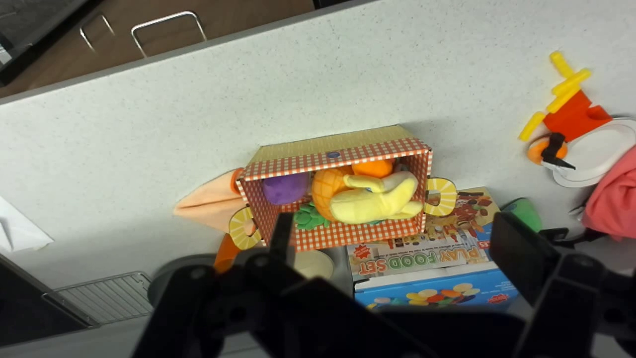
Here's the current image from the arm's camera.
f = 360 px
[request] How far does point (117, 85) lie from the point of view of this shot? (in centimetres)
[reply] 49.3 cm.
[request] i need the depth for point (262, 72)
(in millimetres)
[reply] Around 497 mm.
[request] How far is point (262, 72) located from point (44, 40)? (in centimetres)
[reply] My estimate is 55.1 cm.
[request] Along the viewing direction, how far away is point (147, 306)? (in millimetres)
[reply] Close to 862 mm.
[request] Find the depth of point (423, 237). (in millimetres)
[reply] Close to 618 mm.
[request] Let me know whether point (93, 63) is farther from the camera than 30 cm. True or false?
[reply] True
